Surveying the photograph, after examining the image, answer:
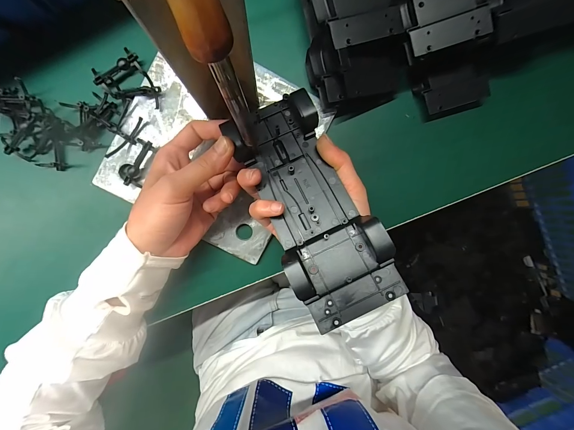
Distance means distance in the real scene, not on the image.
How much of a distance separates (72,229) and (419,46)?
0.405 metres

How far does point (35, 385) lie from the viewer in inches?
8.55

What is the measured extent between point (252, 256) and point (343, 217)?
123 mm

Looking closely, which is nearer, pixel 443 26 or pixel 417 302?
pixel 443 26

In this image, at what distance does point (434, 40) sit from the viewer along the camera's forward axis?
0.243 meters

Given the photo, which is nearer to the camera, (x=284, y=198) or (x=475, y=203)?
(x=284, y=198)

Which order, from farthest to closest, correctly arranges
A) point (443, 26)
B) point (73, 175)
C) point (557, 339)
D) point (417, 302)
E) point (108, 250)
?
point (557, 339)
point (417, 302)
point (73, 175)
point (443, 26)
point (108, 250)

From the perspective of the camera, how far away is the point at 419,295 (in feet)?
2.572

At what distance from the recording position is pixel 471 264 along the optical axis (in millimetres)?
873

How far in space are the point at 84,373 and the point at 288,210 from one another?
0.733 ft

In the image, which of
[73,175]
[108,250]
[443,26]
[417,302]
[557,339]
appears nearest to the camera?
[108,250]

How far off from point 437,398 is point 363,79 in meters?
0.318

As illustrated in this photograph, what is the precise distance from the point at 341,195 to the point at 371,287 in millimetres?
76

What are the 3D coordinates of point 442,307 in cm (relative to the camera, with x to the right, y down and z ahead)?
(45.7, 27.2, 75.6)

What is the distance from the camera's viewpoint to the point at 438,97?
11.11 inches

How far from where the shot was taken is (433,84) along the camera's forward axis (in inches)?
11.13

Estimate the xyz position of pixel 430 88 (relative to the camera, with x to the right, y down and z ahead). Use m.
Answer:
(0.158, -0.139, 0.283)

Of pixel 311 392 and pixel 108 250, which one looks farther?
pixel 311 392

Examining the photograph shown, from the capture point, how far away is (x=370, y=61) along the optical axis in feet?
0.838

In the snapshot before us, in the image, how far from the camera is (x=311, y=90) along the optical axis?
0.280 m

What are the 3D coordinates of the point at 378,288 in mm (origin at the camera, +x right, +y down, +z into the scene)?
(67, 54, 189)

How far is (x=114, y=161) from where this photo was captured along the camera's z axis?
0.274 meters

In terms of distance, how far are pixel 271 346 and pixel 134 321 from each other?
18.1 centimetres
